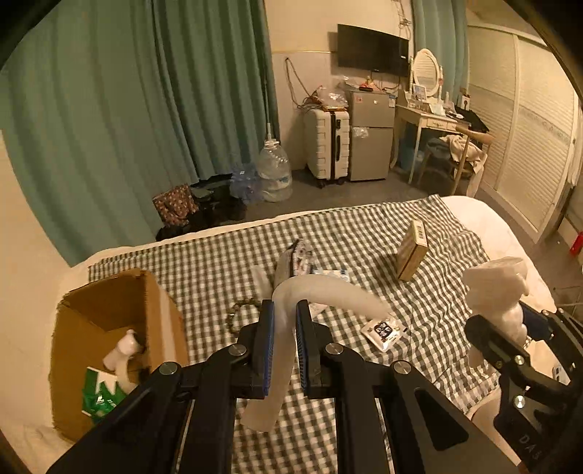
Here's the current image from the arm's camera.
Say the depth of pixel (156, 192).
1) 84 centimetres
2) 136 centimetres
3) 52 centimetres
2) 136 centimetres
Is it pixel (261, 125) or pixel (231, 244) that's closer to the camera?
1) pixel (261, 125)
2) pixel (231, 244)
2) pixel (231, 244)
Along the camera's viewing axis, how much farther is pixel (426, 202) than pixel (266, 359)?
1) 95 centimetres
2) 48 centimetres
2) 48 centimetres
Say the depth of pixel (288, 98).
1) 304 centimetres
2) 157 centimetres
2) 157 centimetres
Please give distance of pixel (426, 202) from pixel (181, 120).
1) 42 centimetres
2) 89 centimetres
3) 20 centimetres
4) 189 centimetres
4) 189 centimetres
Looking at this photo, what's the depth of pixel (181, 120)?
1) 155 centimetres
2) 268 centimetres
1) 155 centimetres
